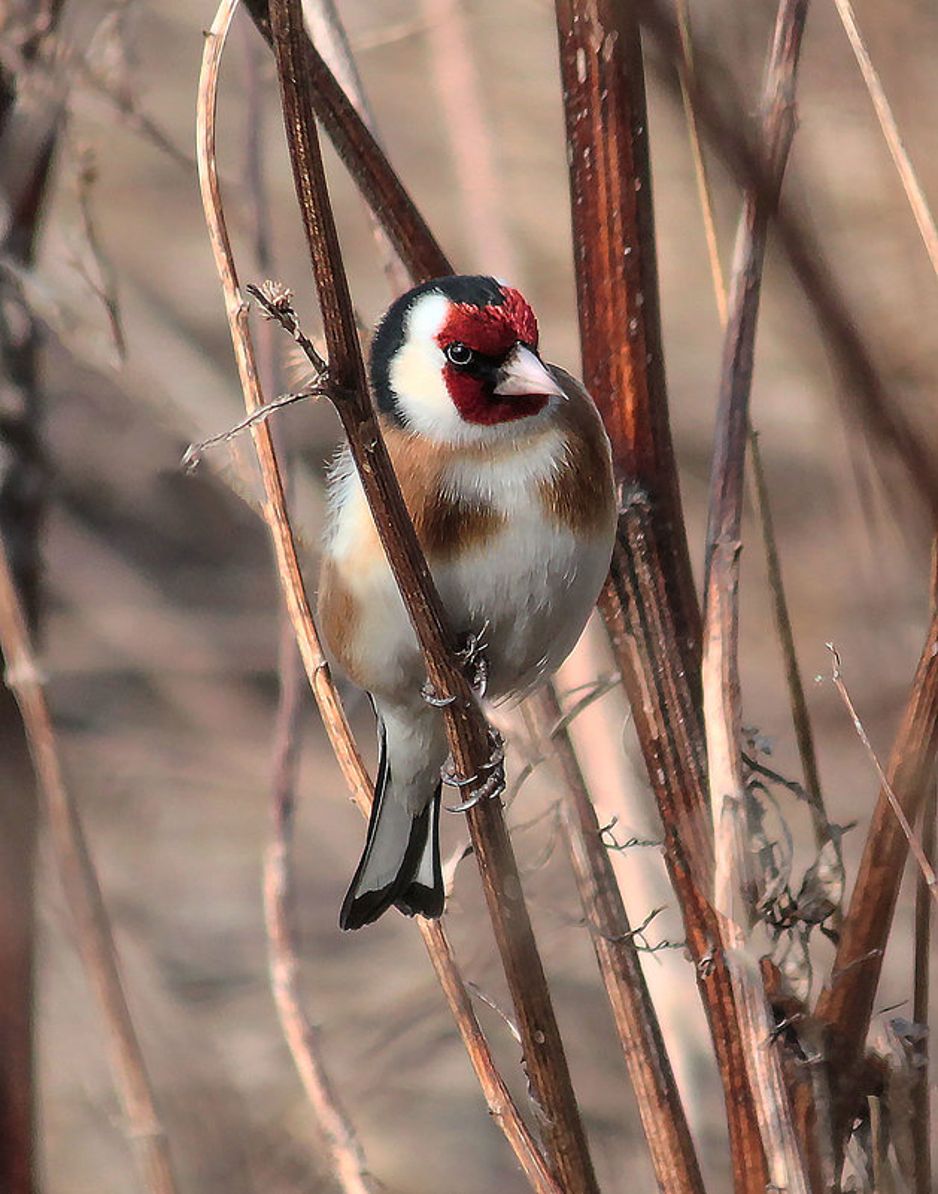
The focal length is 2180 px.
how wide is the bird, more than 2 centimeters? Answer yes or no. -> yes
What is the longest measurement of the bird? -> 11.8 centimeters end to end.
